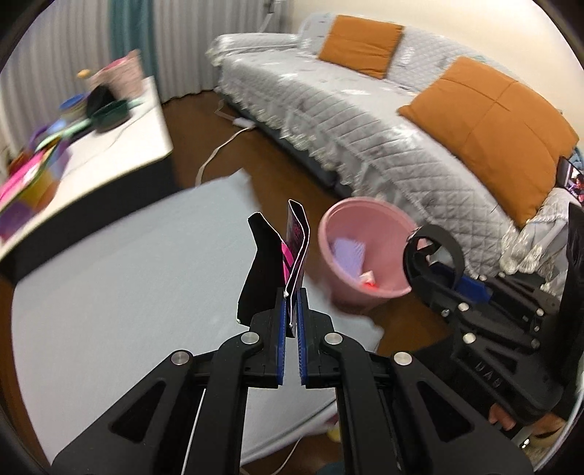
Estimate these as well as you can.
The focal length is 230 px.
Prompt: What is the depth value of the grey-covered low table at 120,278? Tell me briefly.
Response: Maybe 0.293 m.

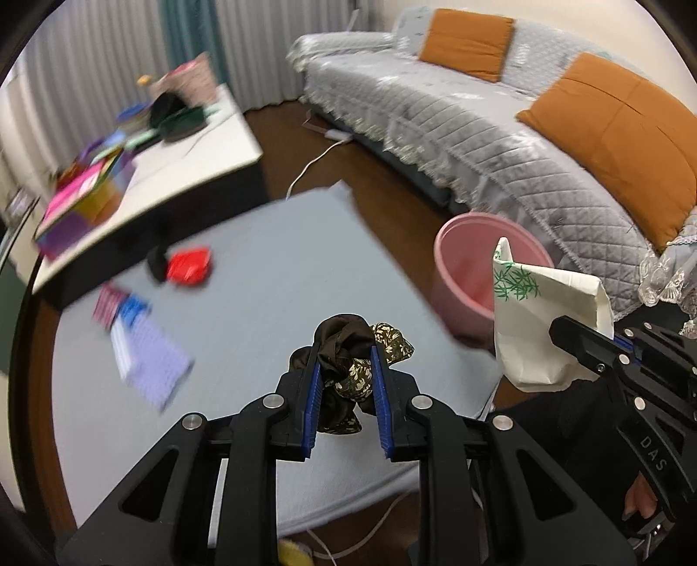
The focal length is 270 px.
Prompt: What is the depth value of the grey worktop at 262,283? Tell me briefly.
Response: Maybe 0.360 m.

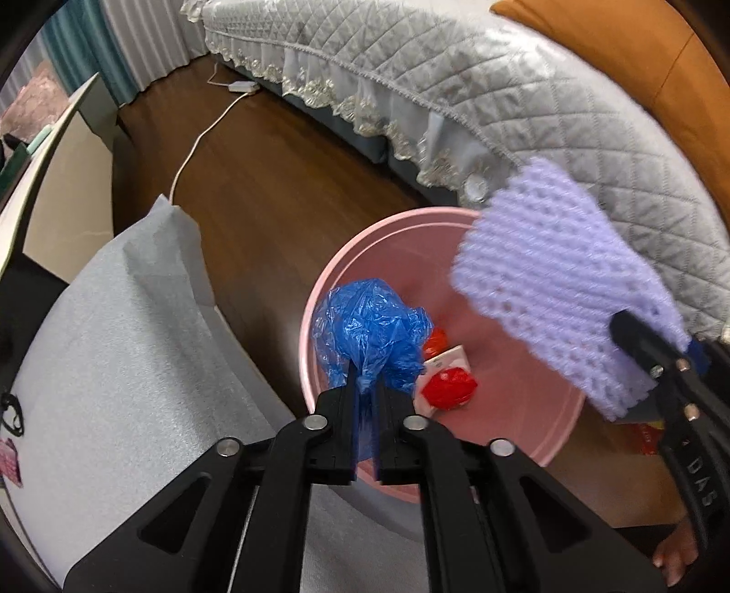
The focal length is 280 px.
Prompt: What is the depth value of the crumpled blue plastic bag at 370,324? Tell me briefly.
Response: Maybe 0.114 m.

